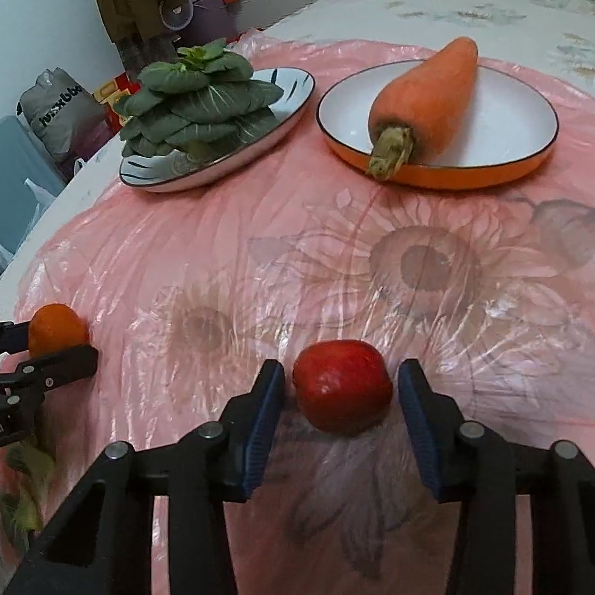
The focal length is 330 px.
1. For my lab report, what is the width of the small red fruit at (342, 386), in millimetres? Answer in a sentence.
The real width of the small red fruit at (342, 386) is roughly 33 millimetres.
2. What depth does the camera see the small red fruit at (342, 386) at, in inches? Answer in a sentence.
The z-distance from the camera to the small red fruit at (342, 386) is 3.9 inches.
